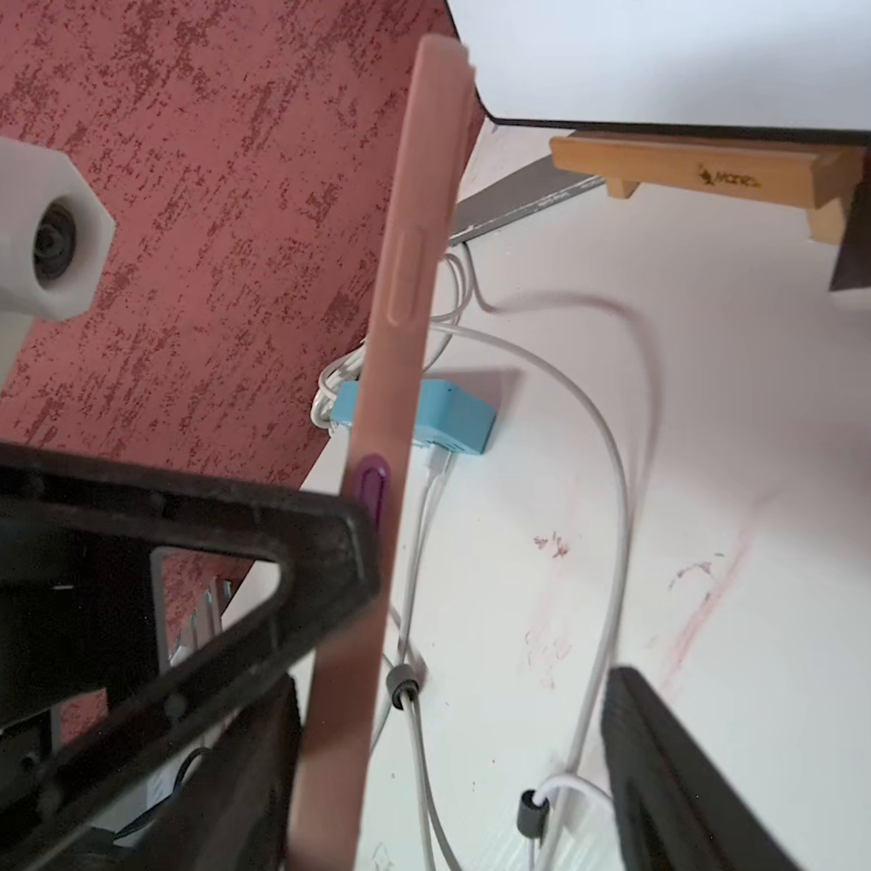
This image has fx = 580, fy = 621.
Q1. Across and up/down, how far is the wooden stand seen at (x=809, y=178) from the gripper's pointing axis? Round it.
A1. Move 6 in to the right and 2 in up.

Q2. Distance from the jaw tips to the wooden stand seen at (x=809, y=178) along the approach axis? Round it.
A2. 7 in along the approach axis.

